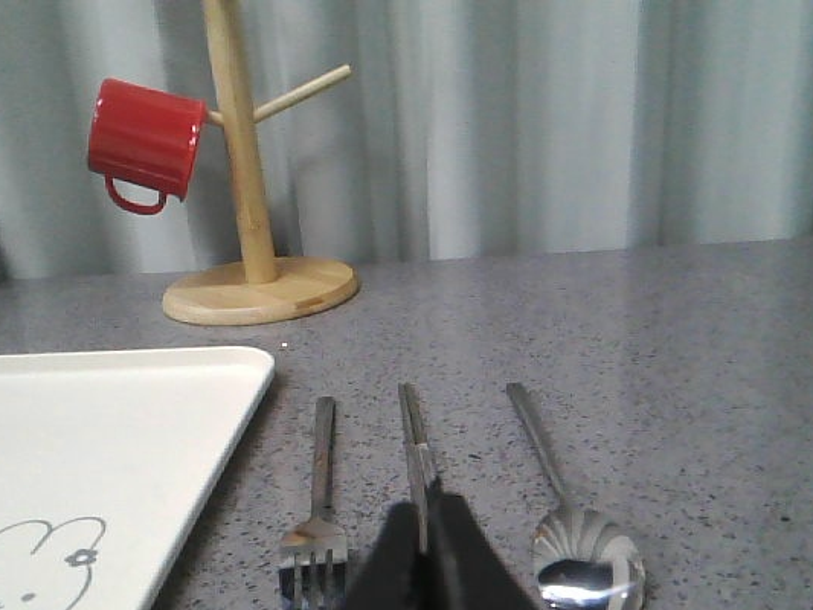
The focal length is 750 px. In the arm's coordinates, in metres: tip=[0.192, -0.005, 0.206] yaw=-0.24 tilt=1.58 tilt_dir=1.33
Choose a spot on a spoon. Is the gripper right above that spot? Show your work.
Spoon: pixel (591, 575)
Where the gripper would land: below the image
Gap right in the image ~ 0.047 m
Gap up in the image ~ 0.110 m
Image right, in the arm's axes = (cos(yaw), sin(yaw)) = (cos(-0.24), sin(-0.24)) = (0.971, -0.238)
Image up, in the arm's axes = (-sin(yaw), cos(yaw)) = (0.238, 0.971)
Move = gap right * image right + gap up * image up = 0.047 * (0.971, -0.238) + 0.110 * (0.238, 0.971) = (0.072, 0.096) m
Goal = tip + move = (0.192, -0.005) + (0.072, 0.096) = (0.264, 0.091) m
Length of the move = sqrt(0.072**2 + 0.096**2) = 0.120 m
Lined up (within 0.02 m)? 0.120 >= 0.02, so no
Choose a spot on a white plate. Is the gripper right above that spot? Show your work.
White plate: pixel (78, 464)
Where the gripper would land: below the image
Gap right in the image ~ -0.168 m
Gap up in the image ~ 0.211 m
Image right, in the arm's axes = (cos(yaw), sin(yaw)) = (cos(-0.24), sin(-0.24)) = (0.971, -0.238)
Image up, in the arm's axes = (-sin(yaw), cos(yaw)) = (0.238, 0.971)
Move = gap right * image right + gap up * image up = -0.168 * (0.971, -0.238) + 0.211 * (0.238, 0.971) = (-0.113, 0.245) m
Goal = tip + move = (0.192, -0.005) + (-0.113, 0.245) = (0.079, 0.240) m
Length of the move = sqrt((-0.113)**2 + 0.245**2) = 0.270 m
Lined up (within 0.02 m)? 0.270 >= 0.02, so no
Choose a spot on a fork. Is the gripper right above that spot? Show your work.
Fork: pixel (316, 545)
Where the gripper would land: below the image
Gap right in the image ~ -0.044 m
Gap up in the image ~ 0.121 m
Image right, in the arm's axes = (cos(yaw), sin(yaw)) = (cos(-0.24), sin(-0.24)) = (0.971, -0.238)
Image up, in the arm's axes = (-sin(yaw), cos(yaw)) = (0.238, 0.971)
Move = gap right * image right + gap up * image up = -0.044 * (0.971, -0.238) + 0.121 * (0.238, 0.971) = (-0.014, 0.128) m
Goal = tip + move = (0.192, -0.005) + (-0.014, 0.128) = (0.178, 0.123) m
Length of the move = sqrt((-0.014)**2 + 0.128**2) = 0.129 m
Lined up (within 0.02 m)? 0.129 >= 0.02, so no
